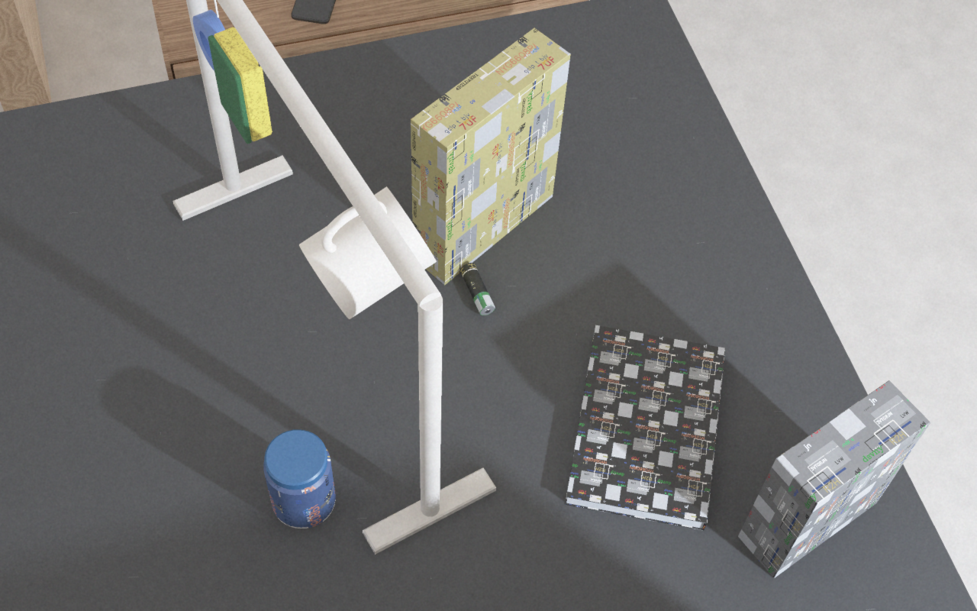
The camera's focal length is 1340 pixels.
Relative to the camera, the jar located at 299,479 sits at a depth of 5 ft.
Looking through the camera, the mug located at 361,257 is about 4 ft away.
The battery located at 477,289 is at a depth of 6 ft.
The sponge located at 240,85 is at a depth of 5 ft.
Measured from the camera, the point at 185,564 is 5 ft away.
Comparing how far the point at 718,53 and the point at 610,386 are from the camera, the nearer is the point at 610,386.
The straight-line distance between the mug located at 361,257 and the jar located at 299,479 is 1 ft.
